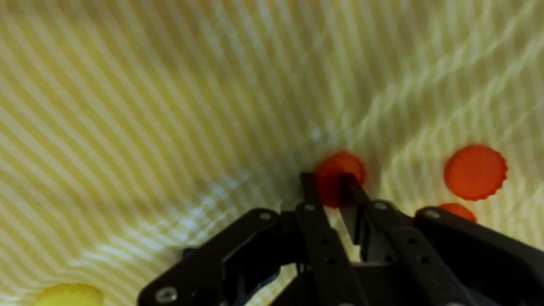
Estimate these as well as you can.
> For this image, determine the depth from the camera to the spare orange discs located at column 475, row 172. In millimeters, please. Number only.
173
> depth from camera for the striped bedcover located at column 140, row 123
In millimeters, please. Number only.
137
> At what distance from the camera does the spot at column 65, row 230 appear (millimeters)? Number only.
151
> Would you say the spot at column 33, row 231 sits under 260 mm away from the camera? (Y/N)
Y
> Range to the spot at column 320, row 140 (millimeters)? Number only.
153
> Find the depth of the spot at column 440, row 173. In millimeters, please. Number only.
176
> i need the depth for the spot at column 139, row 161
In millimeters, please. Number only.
144
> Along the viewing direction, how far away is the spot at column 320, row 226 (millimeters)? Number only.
110
